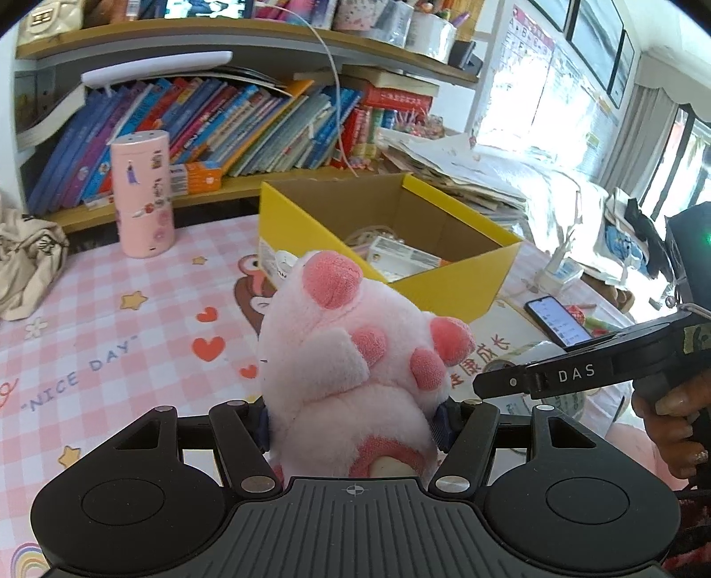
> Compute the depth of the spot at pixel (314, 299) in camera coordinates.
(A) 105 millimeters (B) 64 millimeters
A
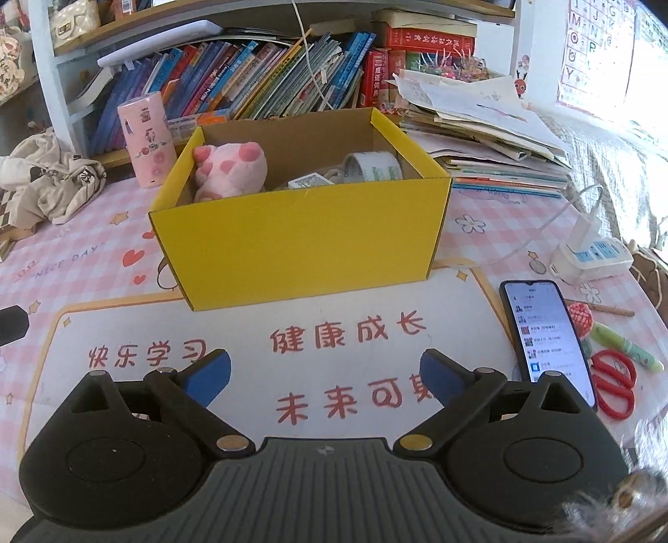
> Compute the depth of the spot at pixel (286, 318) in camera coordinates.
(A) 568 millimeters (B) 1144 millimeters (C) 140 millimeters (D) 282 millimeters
D
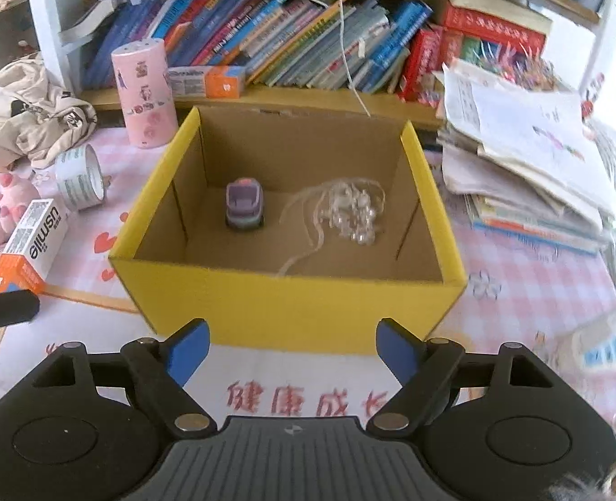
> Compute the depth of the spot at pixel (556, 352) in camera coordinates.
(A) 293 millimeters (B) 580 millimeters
A
